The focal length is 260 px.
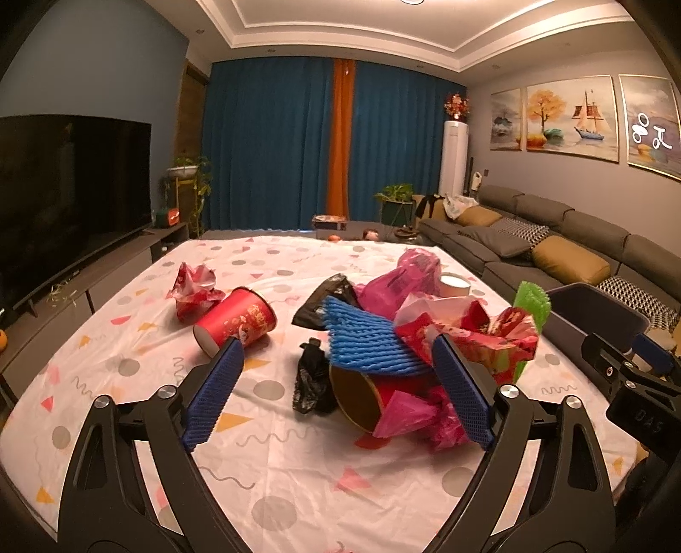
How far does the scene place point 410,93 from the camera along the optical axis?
2.885 metres

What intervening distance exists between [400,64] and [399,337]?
12.625ft

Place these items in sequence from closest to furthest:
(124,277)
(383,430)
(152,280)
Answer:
(383,430)
(152,280)
(124,277)

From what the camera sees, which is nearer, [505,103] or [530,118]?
[530,118]

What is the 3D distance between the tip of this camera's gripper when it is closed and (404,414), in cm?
8.8

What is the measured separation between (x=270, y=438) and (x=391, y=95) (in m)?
3.785

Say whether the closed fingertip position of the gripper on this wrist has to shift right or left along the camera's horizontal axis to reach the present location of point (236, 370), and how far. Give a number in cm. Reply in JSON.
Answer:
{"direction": "left", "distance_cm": 4.3}

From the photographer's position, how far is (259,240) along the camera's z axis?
71.9cm

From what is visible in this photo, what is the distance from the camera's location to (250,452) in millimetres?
170

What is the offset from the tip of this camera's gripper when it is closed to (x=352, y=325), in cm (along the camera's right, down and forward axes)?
(1.2, 1.0, 8.2)

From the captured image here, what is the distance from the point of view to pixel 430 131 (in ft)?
10.184

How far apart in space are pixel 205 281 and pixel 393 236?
3.145ft

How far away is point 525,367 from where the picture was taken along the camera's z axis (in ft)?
0.914

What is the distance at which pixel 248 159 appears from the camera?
302.3cm

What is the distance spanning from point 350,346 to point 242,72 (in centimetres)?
385.4

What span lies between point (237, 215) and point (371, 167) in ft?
6.246

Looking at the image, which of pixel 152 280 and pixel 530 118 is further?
pixel 530 118

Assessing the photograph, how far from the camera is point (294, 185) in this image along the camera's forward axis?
3219 millimetres

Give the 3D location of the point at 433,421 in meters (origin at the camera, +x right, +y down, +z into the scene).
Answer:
(0.077, 0.122, 0.175)

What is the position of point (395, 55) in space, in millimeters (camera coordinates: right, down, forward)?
(725, -2733, 2388)

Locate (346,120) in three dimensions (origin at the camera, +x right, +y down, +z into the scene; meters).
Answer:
(0.107, -1.962, 2.979)

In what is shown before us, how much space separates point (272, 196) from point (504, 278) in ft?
9.337

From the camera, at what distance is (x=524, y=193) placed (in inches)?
81.39

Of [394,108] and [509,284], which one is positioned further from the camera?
[394,108]

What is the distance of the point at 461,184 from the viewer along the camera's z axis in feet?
10.171

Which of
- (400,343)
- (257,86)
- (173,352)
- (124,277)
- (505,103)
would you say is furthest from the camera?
(257,86)

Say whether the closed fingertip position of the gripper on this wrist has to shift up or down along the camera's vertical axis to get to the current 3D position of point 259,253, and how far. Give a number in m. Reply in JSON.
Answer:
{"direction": "up", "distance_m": 0.078}
